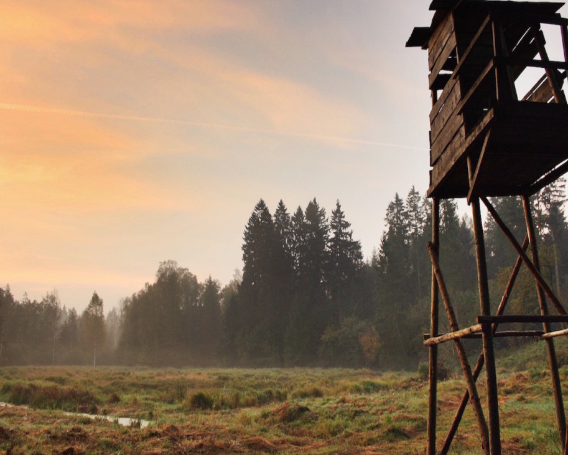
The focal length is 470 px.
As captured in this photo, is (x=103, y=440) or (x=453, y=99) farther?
(x=103, y=440)

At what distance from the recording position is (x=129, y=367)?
7103 cm

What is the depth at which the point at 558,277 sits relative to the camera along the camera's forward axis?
4824 centimetres

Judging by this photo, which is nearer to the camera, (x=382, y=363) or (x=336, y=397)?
(x=336, y=397)

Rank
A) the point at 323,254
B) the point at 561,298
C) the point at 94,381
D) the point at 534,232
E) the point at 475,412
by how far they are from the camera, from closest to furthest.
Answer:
the point at 475,412, the point at 534,232, the point at 94,381, the point at 561,298, the point at 323,254

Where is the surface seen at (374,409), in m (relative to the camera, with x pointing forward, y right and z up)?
(18.92, 3.68, -7.42)

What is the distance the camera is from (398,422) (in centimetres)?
1586

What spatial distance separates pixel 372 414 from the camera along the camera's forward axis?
1799 centimetres

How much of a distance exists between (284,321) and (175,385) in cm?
3805

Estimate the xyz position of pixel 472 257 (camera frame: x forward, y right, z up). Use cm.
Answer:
(6492, 2627, -427)

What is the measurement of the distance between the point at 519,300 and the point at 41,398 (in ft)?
121

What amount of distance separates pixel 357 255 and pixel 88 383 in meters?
51.1

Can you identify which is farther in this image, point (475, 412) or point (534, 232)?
point (534, 232)

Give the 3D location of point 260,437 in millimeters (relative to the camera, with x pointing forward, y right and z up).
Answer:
(14602, -727, -6626)

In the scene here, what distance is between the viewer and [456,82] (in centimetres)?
773

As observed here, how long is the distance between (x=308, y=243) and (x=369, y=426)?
62208 mm

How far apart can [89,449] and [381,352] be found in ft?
161

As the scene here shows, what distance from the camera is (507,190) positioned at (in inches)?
352

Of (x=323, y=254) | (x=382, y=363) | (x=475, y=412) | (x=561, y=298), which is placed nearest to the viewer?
(x=475, y=412)

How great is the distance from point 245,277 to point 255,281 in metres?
1.88

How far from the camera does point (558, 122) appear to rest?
6.57 meters

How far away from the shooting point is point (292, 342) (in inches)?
2623

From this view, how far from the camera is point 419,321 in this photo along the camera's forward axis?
57.5 meters
